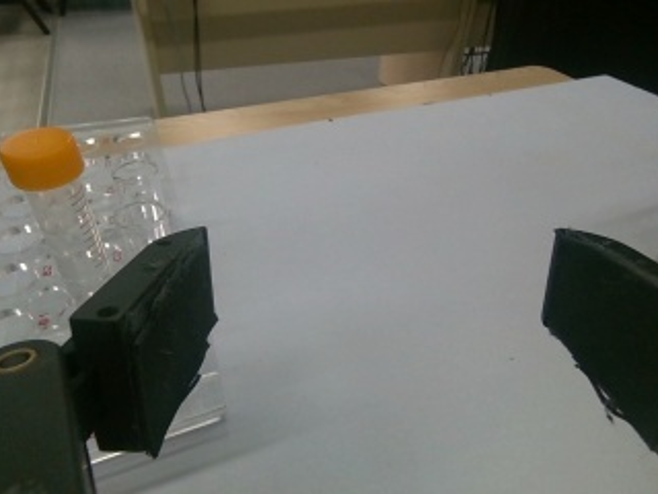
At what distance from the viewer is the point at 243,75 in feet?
7.54

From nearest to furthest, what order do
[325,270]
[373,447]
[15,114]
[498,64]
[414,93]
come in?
[373,447], [325,270], [414,93], [498,64], [15,114]

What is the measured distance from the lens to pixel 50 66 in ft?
7.67

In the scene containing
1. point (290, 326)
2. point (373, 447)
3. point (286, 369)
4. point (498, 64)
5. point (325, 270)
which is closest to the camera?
point (373, 447)

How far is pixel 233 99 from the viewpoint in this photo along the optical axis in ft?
6.80

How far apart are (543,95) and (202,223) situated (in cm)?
42.2

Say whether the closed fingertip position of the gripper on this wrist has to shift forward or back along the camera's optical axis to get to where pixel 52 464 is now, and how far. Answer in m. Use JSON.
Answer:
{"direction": "back", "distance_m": 0.067}

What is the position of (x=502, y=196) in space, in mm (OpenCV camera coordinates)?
(135, -39, 346)

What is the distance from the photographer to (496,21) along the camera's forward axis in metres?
1.38

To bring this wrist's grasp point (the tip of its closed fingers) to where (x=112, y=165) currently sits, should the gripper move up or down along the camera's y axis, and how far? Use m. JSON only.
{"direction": "up", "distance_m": 0.042}

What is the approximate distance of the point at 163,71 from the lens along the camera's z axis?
4.667 feet

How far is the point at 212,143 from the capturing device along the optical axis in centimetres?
38.7

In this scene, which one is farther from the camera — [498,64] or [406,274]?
[498,64]

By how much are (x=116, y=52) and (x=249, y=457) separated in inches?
113.78

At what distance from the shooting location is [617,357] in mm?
77

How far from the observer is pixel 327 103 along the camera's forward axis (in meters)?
0.51

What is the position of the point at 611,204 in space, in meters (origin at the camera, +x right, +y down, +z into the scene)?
(0.220, -0.033, 0.344)

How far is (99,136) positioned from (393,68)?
215.2 cm

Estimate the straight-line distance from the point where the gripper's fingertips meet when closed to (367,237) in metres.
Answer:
0.19

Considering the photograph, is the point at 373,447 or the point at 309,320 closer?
the point at 373,447

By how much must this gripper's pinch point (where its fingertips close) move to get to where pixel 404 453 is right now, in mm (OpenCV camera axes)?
(21, 86, 78)

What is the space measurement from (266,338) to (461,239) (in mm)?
150

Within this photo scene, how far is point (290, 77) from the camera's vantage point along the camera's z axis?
2.31 metres

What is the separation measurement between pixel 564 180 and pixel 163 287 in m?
0.37

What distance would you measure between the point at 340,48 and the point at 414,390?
156.4 cm

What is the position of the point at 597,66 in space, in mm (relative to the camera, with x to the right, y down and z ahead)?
(702, -470, 1153)
